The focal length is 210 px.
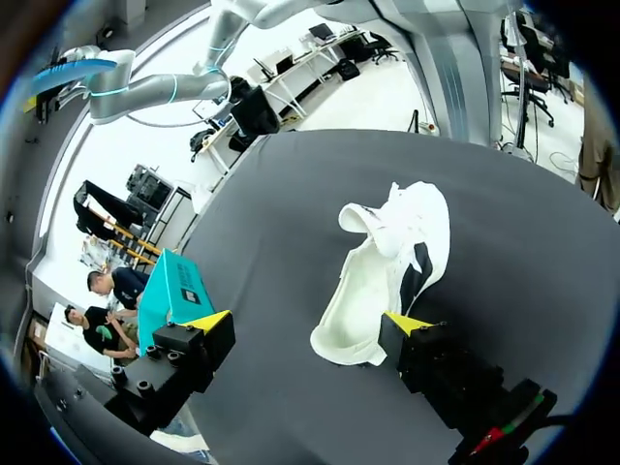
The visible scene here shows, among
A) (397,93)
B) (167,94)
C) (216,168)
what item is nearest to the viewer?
(167,94)

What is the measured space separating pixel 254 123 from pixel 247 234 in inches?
73.10

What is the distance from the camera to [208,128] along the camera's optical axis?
2.393 meters

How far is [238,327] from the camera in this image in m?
0.418

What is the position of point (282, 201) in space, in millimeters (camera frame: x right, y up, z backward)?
(-70, 96, -546)

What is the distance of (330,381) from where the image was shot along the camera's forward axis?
10.25 inches

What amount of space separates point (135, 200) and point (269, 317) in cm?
263.0

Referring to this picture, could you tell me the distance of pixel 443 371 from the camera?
0.149ft

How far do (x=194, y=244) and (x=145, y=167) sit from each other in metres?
2.113

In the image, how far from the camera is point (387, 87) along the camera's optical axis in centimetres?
200.3

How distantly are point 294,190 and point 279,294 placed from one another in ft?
0.918

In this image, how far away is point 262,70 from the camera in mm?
2319

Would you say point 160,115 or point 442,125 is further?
point 160,115

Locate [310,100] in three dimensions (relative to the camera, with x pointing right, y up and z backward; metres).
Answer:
(0.039, 2.422, -3.027)

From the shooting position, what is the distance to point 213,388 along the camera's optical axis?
365 millimetres

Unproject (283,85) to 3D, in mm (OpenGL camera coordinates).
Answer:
(-369, 2254, -2412)

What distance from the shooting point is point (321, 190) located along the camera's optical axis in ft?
1.573

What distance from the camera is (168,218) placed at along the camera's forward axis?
258.9 cm

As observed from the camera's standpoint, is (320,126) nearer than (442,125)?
No

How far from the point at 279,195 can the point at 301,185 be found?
0.076m

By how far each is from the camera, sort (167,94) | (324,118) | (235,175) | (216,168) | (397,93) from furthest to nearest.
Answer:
(216,168)
(324,118)
(397,93)
(235,175)
(167,94)

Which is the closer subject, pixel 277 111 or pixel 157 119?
pixel 157 119

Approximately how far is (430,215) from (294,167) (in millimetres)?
449
